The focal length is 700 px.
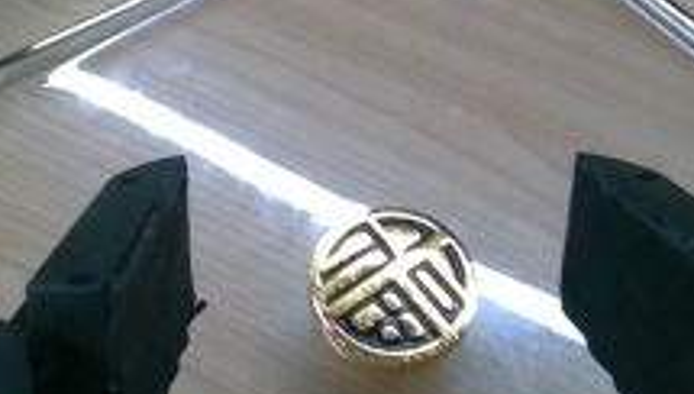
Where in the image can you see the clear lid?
(673, 59)

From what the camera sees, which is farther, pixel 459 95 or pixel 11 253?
pixel 459 95

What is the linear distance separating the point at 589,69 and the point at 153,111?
0.409 feet

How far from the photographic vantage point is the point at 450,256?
160 mm

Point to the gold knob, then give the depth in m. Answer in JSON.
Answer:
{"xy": [395, 289], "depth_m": 0.157}

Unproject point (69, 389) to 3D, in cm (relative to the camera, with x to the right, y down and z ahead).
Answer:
(-2.7, 1.9, 6.9)

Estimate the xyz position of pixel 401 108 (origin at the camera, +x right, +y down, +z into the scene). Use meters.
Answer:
(0.015, -0.025, 0.195)

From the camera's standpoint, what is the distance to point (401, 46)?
0.206 m

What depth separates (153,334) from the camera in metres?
0.079

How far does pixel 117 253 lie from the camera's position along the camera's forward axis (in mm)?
73

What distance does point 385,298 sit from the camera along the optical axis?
15.6cm

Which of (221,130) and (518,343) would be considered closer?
(518,343)

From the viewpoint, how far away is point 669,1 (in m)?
0.214

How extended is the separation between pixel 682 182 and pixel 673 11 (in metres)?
0.061

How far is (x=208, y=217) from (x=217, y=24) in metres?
0.067

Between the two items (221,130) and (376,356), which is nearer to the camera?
(376,356)

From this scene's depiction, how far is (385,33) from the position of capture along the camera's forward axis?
0.209 meters

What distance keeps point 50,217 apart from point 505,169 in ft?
0.390

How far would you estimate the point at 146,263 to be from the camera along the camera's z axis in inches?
3.05
